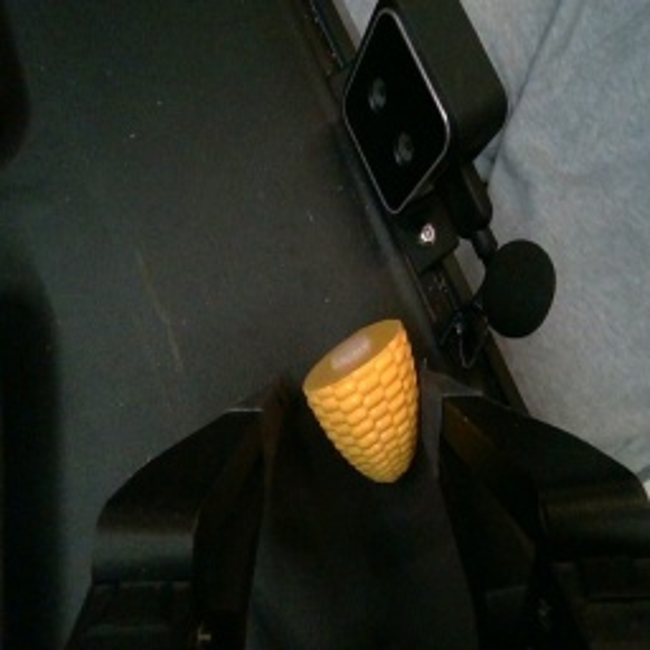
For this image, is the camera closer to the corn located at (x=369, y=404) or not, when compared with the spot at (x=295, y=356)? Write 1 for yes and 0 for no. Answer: 1
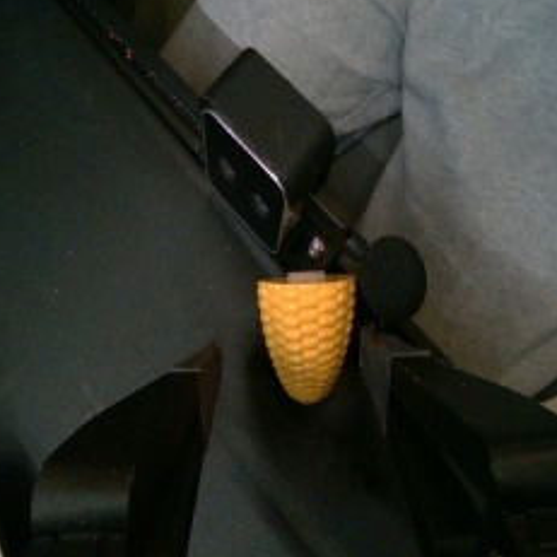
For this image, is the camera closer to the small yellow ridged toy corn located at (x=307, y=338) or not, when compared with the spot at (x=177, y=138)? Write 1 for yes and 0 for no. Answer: 1
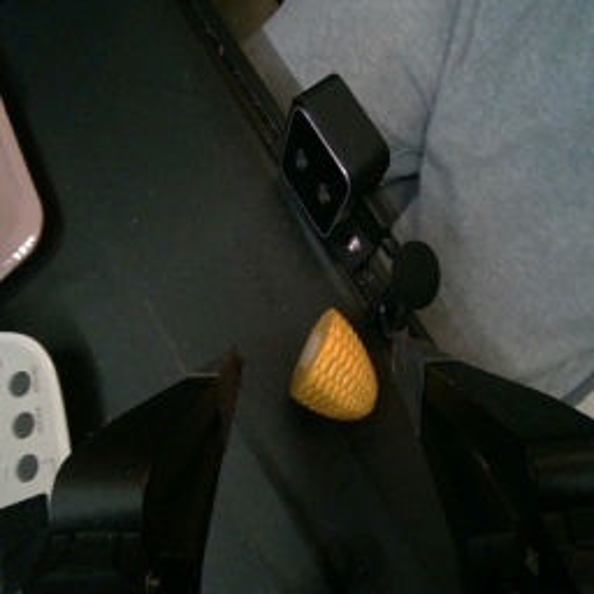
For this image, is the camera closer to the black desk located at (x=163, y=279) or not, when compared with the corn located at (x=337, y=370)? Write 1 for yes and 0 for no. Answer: 0
